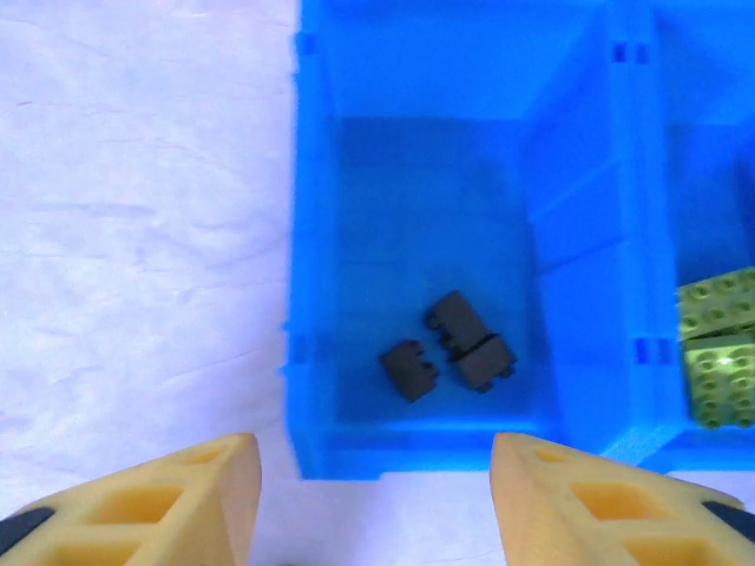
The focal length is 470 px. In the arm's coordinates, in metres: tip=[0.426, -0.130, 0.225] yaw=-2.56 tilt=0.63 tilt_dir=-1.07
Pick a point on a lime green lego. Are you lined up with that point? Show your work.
Lime green lego: at (722, 360)
Spot straight below the gripper: (355, 397)
Error right in the image ≈ 0.203 m
Error up in the image ≈ 0.020 m
Image right, in the arm's axes = (cos(yaw), sin(yaw)) = (cos(-2.56), sin(-2.56)) = (-0.836, -0.549)
Image up, in the arm's axes = (-sin(yaw), cos(yaw)) = (0.549, -0.836)
Move = error right × image right + error up × image up = 0.203 × (-0.836, -0.549) + 0.020 × (0.549, -0.836) = (-0.159, -0.128) m
Goal = tip + move = (0.426, -0.130) + (-0.159, -0.128) = (0.267, -0.258) m
Distance to move = √((-0.159)² + (-0.128)²) = 0.204 m
Lined up (within 0.02 m)? 0.204 ≥ 0.02, so no
